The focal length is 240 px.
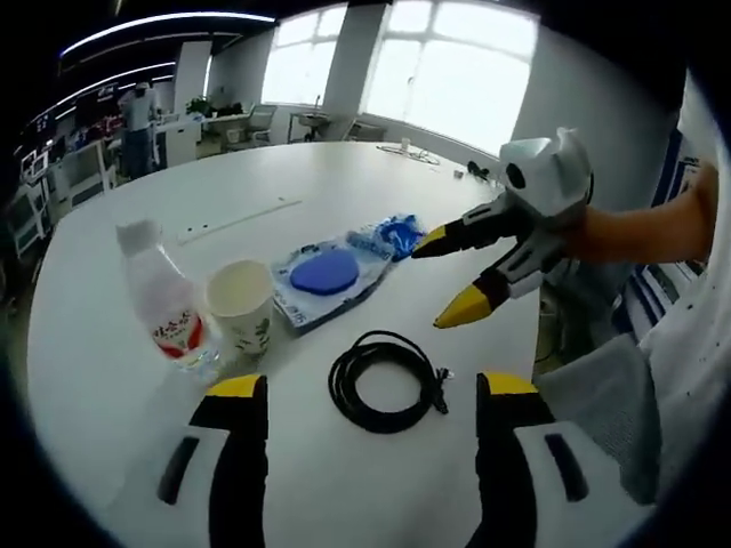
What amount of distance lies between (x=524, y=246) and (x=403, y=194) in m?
0.58

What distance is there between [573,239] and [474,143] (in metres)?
2.36

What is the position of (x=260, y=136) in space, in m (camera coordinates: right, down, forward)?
(-1.313, -1.599, 2.293)

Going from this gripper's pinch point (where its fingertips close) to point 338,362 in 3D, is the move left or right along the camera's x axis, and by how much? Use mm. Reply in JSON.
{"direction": "left", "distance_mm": 33}

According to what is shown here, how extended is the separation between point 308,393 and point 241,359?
0.267 ft

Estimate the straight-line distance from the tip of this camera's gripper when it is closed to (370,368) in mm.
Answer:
134

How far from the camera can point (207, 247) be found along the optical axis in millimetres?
335

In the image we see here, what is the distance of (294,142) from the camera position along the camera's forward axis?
2714mm

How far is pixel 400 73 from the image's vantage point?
78.60 inches

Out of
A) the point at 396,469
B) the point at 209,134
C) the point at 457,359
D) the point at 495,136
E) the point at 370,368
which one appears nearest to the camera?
the point at 396,469

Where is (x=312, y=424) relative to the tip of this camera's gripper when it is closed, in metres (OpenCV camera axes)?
(-0.052, 0.090, 0.060)

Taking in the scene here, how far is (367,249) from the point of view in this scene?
0.40m

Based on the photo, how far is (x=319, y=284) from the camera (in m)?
0.31

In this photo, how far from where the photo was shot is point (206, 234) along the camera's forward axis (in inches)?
14.10

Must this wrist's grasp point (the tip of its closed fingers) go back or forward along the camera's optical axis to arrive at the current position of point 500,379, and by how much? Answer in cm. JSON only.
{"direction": "back", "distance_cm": 3.1}

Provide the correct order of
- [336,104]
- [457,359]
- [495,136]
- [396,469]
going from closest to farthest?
[396,469] < [457,359] < [495,136] < [336,104]

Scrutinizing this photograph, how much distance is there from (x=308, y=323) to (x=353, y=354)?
6.2 cm

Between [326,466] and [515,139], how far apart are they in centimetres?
247.5

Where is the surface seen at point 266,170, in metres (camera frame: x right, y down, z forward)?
(-0.333, -0.319, 0.660)

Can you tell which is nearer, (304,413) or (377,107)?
(304,413)

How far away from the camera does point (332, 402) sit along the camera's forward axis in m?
0.21

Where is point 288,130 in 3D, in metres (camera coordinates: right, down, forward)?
(-1.094, -1.843, 2.615)

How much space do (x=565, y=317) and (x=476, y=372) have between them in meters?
2.13

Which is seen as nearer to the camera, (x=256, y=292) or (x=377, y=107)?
(x=256, y=292)

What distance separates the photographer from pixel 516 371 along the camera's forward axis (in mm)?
273

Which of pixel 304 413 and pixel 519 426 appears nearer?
pixel 519 426

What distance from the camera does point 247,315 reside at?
0.18 meters
